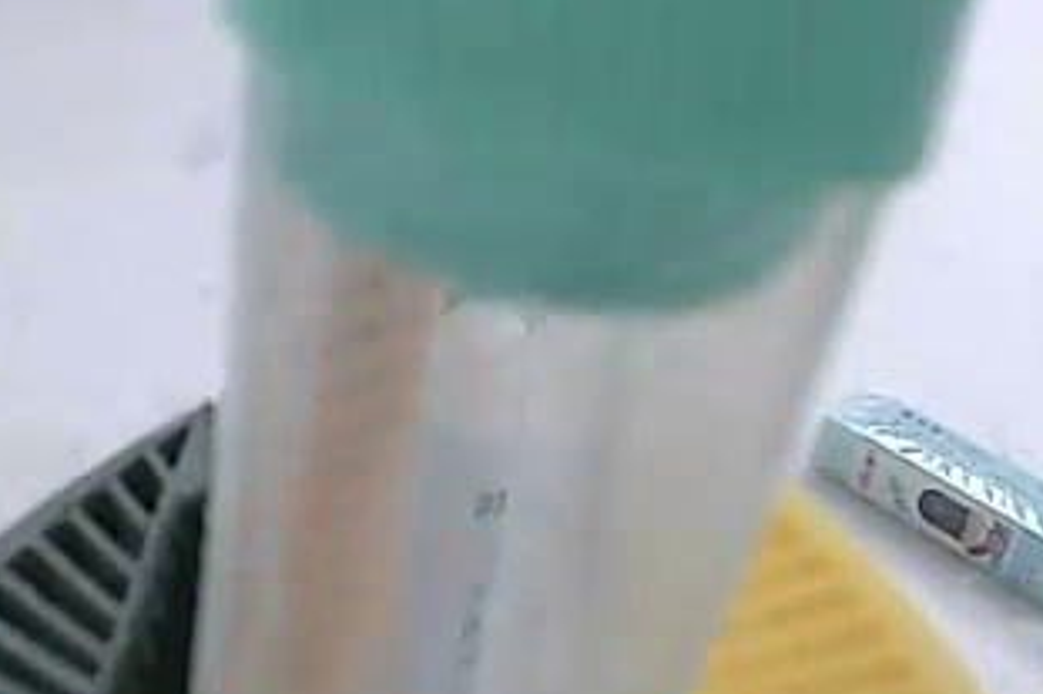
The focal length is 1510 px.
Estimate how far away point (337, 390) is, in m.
0.095
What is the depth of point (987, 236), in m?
0.394
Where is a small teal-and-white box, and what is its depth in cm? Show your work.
Position in the image: (977, 504)
Edge pixels: (940, 543), (992, 453)
Size in pixels = sqrt((992 - 940)^2 + (543 - 453)^2) = 104 px
Real size: about 2.1 cm
Depth = focal length * real size / size in pixels = 1510 * 2.1 / 104 = 30.5 cm
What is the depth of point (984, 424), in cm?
33.7
